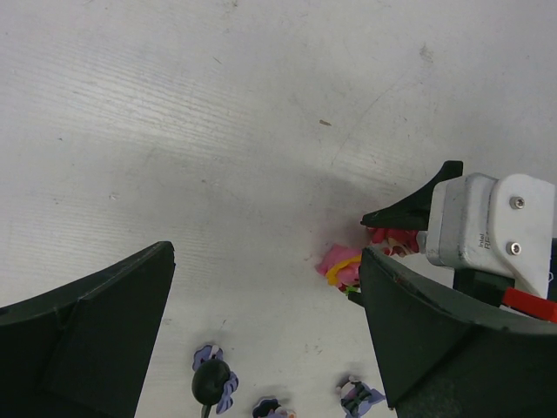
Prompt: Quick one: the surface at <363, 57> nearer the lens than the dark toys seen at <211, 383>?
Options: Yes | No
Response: No

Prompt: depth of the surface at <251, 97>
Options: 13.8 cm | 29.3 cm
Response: 29.3 cm

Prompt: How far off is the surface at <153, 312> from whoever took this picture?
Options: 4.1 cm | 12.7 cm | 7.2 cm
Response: 12.7 cm

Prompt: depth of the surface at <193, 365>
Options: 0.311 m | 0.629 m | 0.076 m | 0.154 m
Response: 0.311 m

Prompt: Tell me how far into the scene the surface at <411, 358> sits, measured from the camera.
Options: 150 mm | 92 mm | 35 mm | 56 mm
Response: 92 mm

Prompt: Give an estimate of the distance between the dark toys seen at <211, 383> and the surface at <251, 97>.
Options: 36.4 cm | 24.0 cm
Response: 24.0 cm

